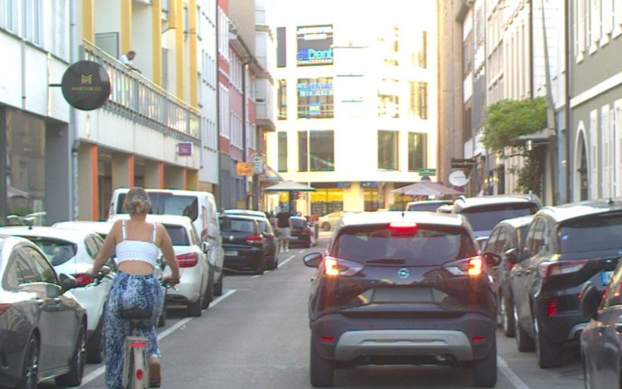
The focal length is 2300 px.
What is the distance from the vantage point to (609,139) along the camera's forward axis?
53274 mm

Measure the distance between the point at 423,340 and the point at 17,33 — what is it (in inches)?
827

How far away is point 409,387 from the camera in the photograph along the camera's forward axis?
68.5 ft

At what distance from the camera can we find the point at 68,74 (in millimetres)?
45988

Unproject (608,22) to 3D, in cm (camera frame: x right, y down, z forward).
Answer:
(690, -396, 5315)

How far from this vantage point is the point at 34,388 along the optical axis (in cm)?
1861

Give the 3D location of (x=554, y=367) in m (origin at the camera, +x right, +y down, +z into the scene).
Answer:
(2.55, 1.79, 23.98)

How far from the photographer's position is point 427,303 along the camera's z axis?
20193 millimetres

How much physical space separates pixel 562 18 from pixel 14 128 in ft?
102

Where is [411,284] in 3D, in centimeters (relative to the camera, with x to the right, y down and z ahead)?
(88, 78, 2020)

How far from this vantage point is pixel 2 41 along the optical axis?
38.0m

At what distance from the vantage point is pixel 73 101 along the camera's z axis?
4639cm

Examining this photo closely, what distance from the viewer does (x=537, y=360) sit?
24.6m

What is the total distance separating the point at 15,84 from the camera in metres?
39.6
